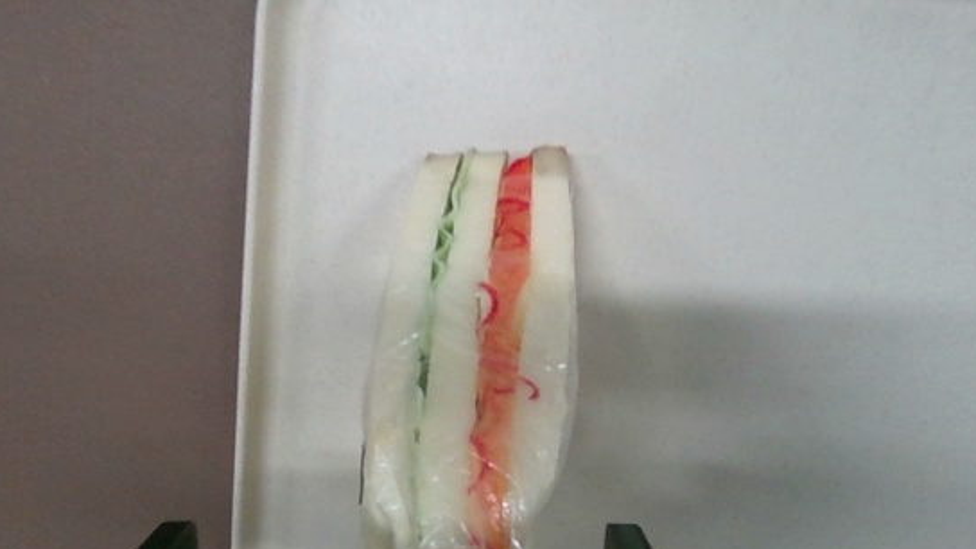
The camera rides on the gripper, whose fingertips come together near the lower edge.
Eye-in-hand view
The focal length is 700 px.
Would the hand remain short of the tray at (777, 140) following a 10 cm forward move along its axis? no
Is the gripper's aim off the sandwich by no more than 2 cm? no
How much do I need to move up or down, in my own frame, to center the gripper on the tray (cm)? up by 9.5 cm
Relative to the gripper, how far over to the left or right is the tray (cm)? right by 11.1 cm
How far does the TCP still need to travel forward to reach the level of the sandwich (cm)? 1.0 cm
